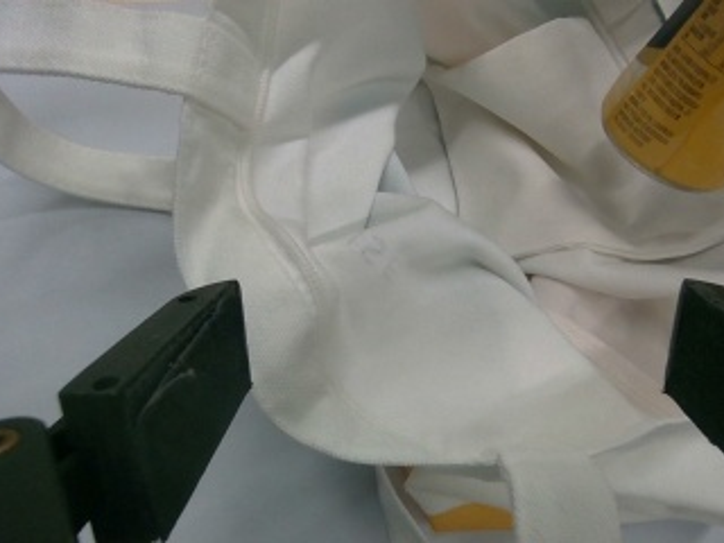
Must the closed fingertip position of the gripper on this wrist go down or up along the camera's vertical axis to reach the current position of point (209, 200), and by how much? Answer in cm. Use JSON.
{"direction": "up", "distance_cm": 3.0}

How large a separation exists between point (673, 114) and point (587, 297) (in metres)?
0.08

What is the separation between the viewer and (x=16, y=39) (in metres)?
0.14

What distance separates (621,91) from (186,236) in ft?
0.55

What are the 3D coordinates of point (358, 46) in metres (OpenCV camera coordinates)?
(-0.001, -0.092, 0.200)

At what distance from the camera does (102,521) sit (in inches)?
2.62

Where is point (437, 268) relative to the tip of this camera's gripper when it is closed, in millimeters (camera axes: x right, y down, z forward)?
(8, -9, 68)

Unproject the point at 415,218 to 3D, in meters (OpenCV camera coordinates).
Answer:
(0.020, -0.019, 0.179)

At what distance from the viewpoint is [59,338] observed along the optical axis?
0.19m

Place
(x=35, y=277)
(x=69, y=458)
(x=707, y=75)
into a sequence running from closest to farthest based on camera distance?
(x=69, y=458) < (x=707, y=75) < (x=35, y=277)

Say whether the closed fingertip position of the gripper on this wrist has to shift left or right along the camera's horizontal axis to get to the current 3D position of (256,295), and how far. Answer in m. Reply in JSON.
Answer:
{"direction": "left", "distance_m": 0.049}

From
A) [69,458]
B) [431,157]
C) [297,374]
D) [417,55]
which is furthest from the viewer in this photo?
[431,157]

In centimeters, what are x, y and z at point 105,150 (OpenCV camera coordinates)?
(-11.4, -5.4, 23.0)

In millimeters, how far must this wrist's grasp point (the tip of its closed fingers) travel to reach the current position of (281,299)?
50

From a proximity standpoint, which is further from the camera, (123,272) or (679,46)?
(123,272)

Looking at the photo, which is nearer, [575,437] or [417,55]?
[575,437]

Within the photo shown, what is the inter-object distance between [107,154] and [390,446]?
0.17m

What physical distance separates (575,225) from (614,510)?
0.431 ft

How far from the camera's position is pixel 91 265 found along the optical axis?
0.662ft

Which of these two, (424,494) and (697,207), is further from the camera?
(697,207)

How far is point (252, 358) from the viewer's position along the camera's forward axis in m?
0.13

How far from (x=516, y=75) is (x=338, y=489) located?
19.7 cm

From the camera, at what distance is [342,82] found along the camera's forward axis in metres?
0.20

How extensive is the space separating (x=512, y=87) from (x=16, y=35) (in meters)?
0.19

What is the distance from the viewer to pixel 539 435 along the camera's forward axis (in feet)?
0.52

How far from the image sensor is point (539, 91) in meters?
0.23

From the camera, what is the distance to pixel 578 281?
19.6cm
